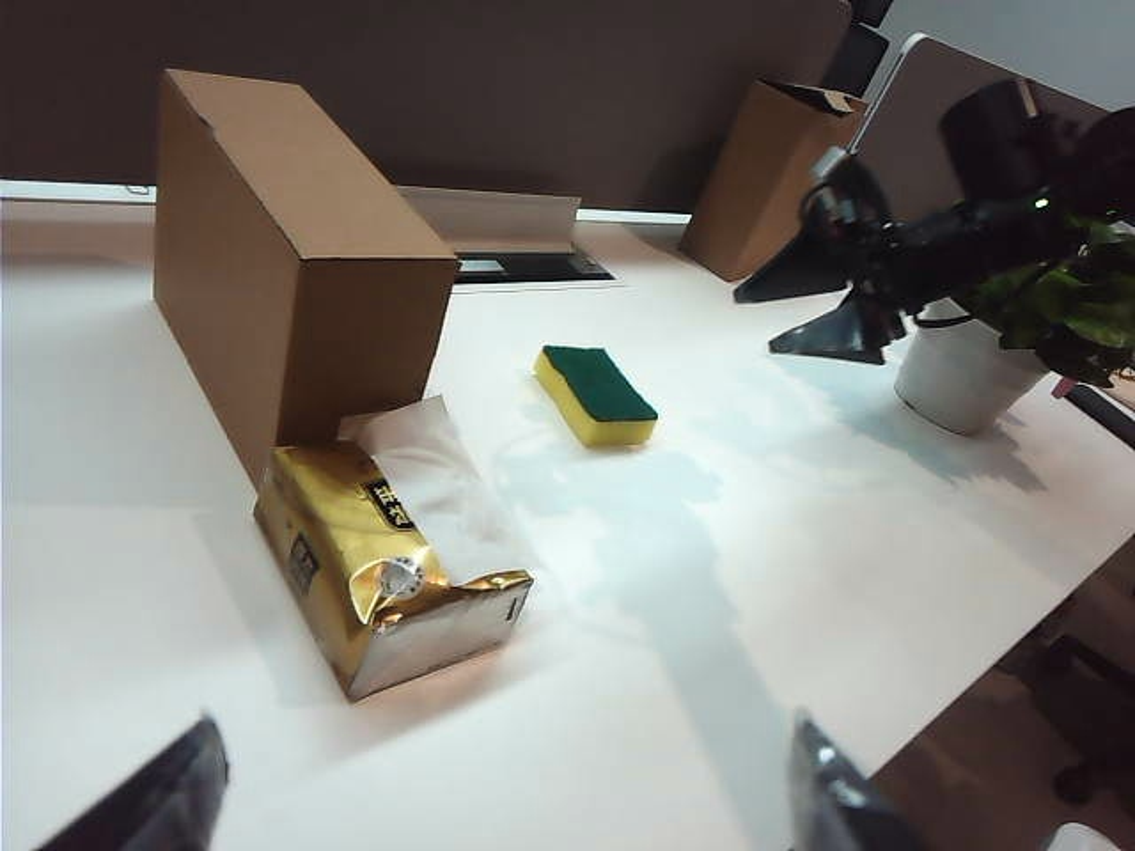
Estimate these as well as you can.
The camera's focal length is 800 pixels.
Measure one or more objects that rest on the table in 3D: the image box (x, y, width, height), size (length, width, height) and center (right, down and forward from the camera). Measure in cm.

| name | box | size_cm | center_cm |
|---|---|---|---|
| gold tissue pack | [255, 441, 279, 259] | [13.6, 9.7, 6.4] | [-10.3, 7.2, 45.4] |

